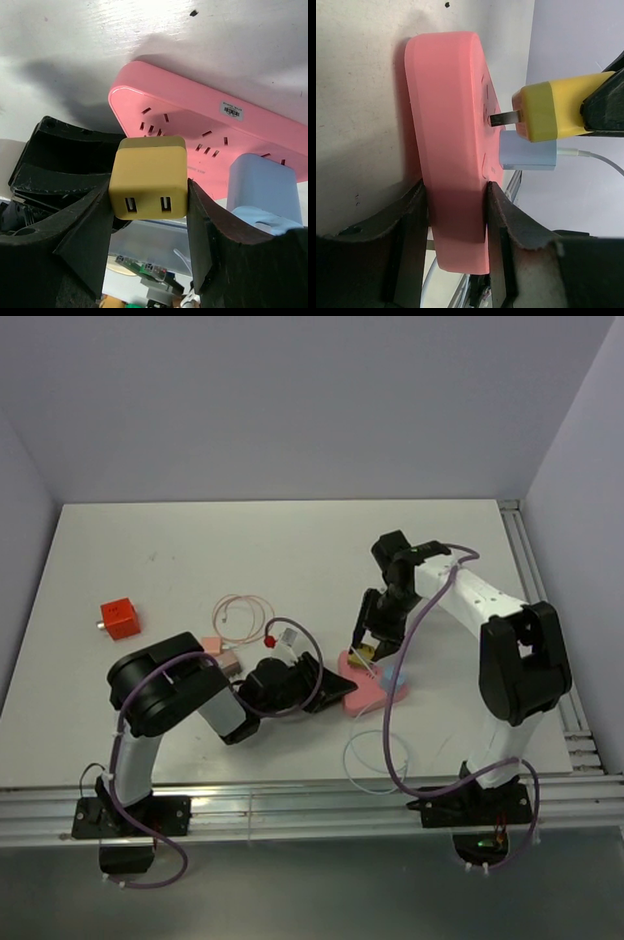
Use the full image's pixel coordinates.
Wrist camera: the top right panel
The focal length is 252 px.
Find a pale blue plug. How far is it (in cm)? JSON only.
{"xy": [528, 154], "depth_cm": 18.4}
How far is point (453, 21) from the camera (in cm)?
16.2
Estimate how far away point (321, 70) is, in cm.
8.0
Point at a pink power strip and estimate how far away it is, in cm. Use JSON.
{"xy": [450, 128], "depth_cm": 11.2}
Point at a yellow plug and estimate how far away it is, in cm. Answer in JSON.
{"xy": [546, 109], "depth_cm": 11.4}
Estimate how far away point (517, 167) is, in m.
0.196
